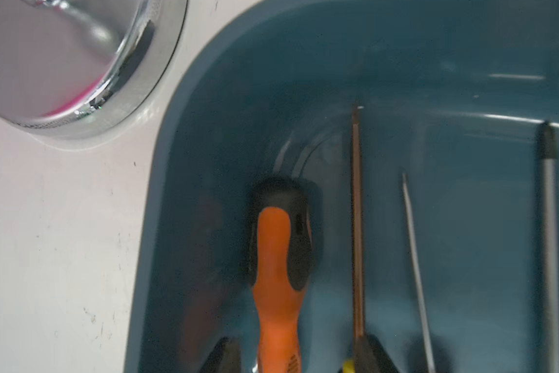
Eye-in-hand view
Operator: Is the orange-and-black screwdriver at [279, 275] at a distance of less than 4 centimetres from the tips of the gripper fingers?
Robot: yep
